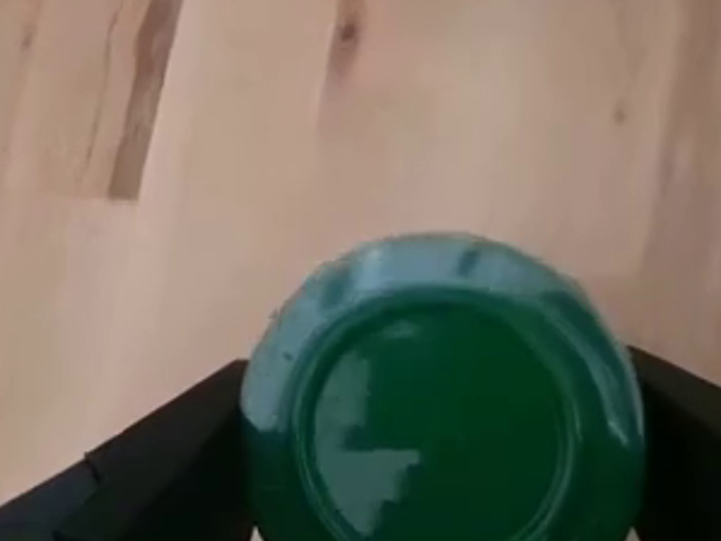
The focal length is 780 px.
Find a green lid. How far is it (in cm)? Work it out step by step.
Pixel: (442, 411)
Endpoints: (248, 459), (642, 424)
Size in pixels = √((642 - 248)² + (459 - 424)²) = 396 px
Real size ≈ 4.3 cm
Distance = focal length × real size / size in pixels = 780 × 4.3 / 396 = 8.5 cm
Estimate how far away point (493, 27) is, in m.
0.203
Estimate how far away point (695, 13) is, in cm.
19.3
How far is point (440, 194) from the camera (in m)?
0.199
